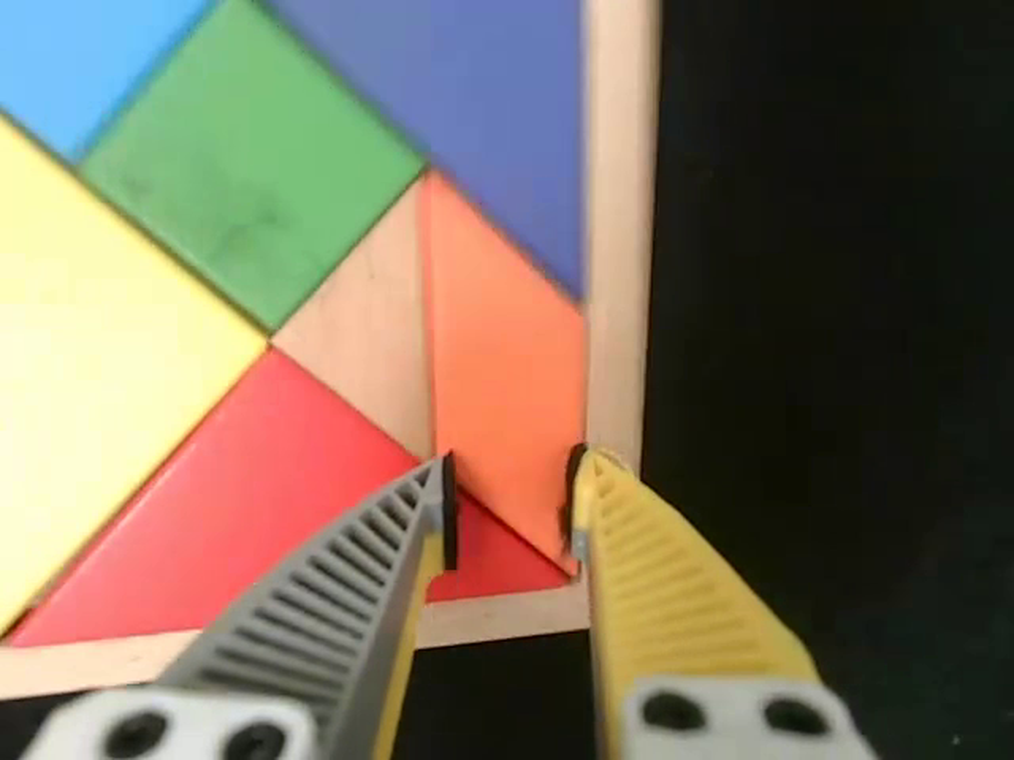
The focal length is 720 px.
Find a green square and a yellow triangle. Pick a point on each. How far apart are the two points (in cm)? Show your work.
Green square: at (246, 167), depth ≈ 10.8 cm
Yellow triangle: at (95, 333), depth ≈ 11.1 cm
Gap across the image ≈ 3.5 cm
Depth gap = 11.1 − 10.8 = 0.3 cm
Straight-line distance = √(gap across the image² + depth gap²) = √(3.5² + 0.3²) = 3.5 cm
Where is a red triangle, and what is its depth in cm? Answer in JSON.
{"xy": [240, 499], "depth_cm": 12.2}
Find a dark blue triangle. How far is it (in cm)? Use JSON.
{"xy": [477, 95], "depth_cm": 11.0}
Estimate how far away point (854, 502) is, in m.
0.15
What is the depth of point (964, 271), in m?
0.14
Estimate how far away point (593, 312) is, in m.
0.12
